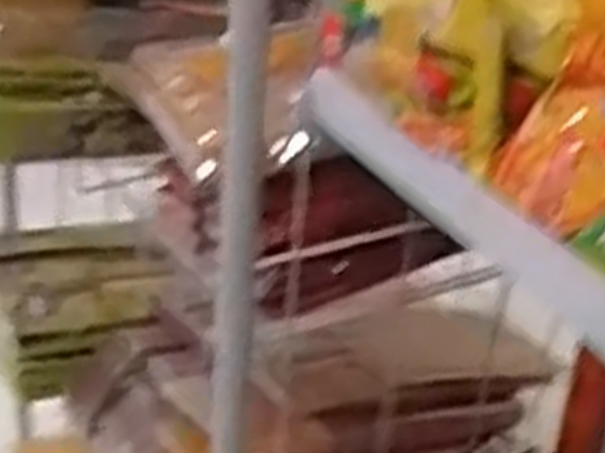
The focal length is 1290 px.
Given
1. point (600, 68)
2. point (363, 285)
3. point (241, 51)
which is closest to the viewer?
point (600, 68)

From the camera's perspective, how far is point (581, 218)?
51.5cm

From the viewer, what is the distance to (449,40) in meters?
0.551

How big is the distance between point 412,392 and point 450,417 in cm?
4.4

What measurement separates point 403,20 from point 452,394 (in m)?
0.468

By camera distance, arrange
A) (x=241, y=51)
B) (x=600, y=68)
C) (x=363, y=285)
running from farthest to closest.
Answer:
(x=363, y=285), (x=241, y=51), (x=600, y=68)

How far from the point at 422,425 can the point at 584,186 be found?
1.598 feet

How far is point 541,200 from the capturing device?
53.6 centimetres

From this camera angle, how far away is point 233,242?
0.768 m

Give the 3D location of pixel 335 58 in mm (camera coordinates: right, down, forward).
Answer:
(16, -82, 629)

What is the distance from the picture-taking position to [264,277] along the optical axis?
2.694 feet

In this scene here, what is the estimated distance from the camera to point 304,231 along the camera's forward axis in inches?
32.12

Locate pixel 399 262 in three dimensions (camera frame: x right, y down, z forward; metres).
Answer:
(0.065, 0.024, 0.869)

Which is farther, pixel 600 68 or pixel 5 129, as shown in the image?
pixel 5 129

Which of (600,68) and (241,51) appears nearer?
(600,68)

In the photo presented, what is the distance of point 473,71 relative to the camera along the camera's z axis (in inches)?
21.86

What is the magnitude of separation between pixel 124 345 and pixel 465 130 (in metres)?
0.562

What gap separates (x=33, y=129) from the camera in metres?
0.886

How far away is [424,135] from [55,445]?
32.15 inches

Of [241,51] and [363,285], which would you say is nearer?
[241,51]

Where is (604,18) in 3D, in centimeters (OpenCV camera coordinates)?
(12.7, -8.7, 54.6)

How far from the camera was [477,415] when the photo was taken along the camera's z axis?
0.993 m

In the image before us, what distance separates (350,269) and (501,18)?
0.321m
